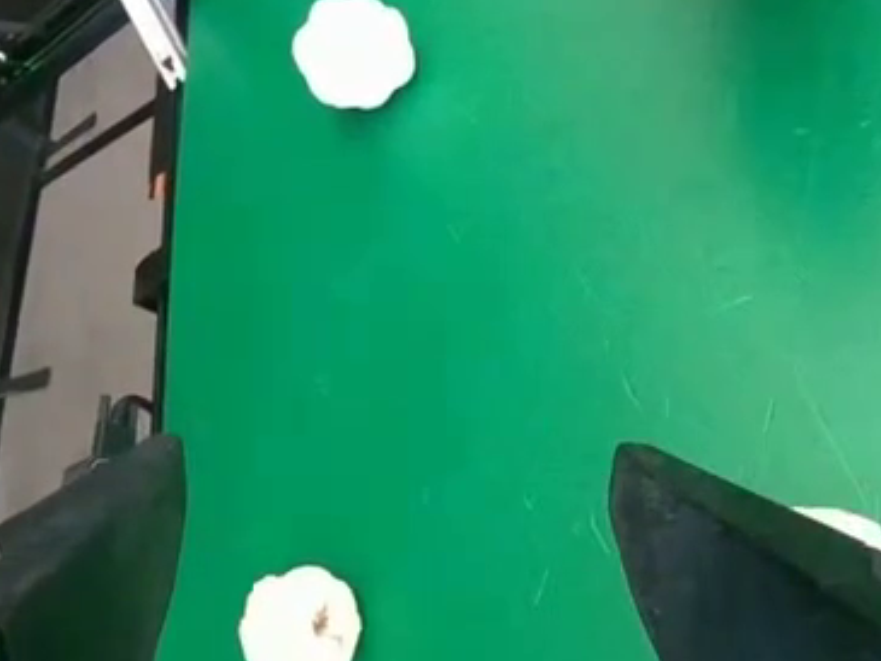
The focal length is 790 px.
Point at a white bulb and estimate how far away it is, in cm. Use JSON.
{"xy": [300, 623], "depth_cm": 29.5}
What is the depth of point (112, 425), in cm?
42.6
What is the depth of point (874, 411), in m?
0.237
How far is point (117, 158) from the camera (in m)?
2.337
